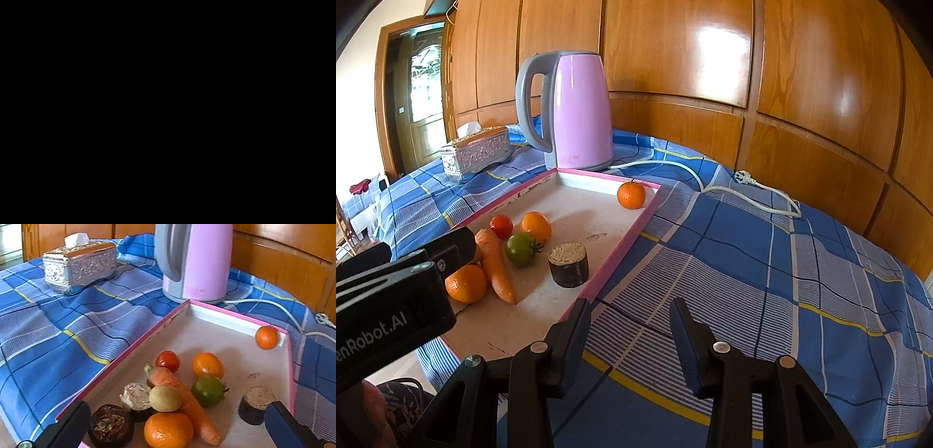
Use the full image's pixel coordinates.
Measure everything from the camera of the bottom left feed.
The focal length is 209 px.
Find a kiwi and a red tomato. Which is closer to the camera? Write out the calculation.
Kiwi: pixel (165, 398), depth ≈ 16.8 cm
Red tomato: pixel (167, 361), depth ≈ 23.3 cm
Comparison: 16.8 < 23.3
Answer: kiwi
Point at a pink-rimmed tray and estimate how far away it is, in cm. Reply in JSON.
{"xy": [286, 361], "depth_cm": 26.3}
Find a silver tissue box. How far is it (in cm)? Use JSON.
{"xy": [79, 266], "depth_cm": 41.5}
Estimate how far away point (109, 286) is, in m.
0.478
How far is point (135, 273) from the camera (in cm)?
53.9
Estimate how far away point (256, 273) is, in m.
0.533
